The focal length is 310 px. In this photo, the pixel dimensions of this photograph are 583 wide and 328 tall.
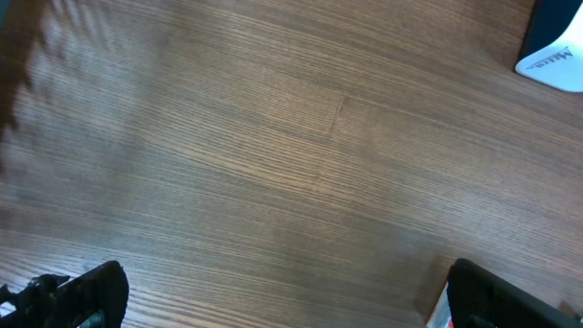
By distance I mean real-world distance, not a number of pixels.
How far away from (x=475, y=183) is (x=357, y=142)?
5.21 inches

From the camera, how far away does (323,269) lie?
11.61 inches

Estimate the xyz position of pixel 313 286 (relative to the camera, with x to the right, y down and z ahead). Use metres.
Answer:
(0.020, 0.116, 0.294)

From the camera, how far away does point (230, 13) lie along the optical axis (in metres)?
0.281

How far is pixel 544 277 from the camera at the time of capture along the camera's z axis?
12.96 inches

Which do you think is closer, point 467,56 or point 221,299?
point 221,299

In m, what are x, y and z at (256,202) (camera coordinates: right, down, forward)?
(-0.032, 0.036, 0.285)

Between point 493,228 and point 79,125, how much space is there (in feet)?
1.337

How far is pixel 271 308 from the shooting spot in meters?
0.288

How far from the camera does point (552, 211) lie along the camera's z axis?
330mm

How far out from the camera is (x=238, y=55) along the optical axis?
28.2 centimetres

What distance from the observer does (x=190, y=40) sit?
27.6 cm

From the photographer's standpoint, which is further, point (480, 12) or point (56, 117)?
point (480, 12)

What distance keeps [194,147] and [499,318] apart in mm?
250

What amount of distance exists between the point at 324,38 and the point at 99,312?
27.8cm

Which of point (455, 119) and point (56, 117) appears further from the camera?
point (455, 119)

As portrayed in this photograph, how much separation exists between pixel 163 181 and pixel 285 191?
109 mm

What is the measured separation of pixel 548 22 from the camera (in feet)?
0.955

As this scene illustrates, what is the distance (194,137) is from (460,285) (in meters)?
0.239

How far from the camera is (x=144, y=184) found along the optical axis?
27.2cm

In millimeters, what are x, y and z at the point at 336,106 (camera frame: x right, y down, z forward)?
(42, -54, 296)
